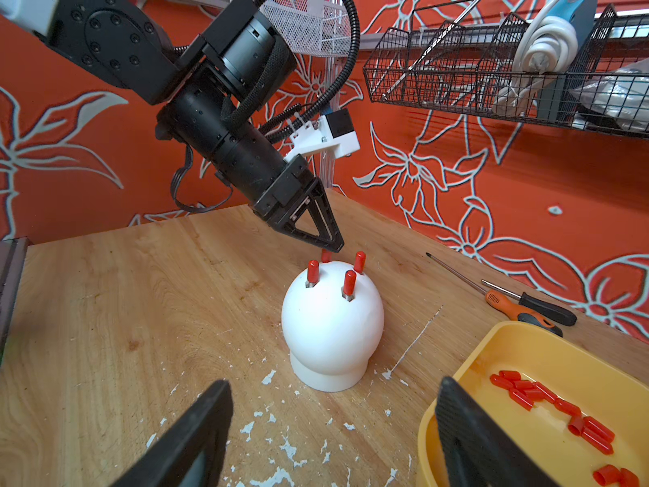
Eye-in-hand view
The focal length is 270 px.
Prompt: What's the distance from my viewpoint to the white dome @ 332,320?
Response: Close to 27.5 centimetres.

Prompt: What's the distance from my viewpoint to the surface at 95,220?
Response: Close to 61.7 centimetres.

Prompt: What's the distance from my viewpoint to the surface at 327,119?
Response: Close to 31.3 centimetres.

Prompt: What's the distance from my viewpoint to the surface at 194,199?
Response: Close to 72.7 centimetres.

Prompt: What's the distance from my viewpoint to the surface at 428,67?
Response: Close to 54.9 centimetres.

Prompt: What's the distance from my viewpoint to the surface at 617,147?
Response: Close to 40.1 centimetres.

